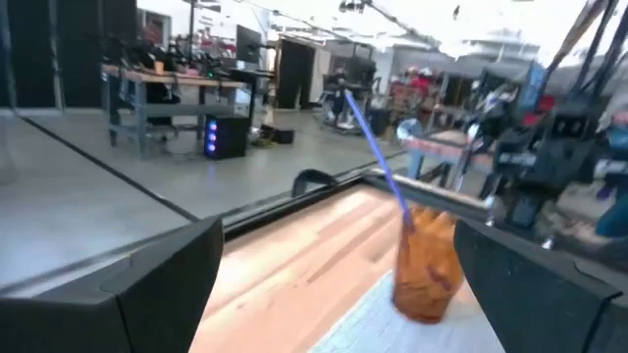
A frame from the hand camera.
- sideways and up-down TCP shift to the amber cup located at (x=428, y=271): right 11.2 centimetres / down 15.8 centimetres
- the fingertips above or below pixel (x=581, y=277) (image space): above
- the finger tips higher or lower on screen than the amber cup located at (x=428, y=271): higher
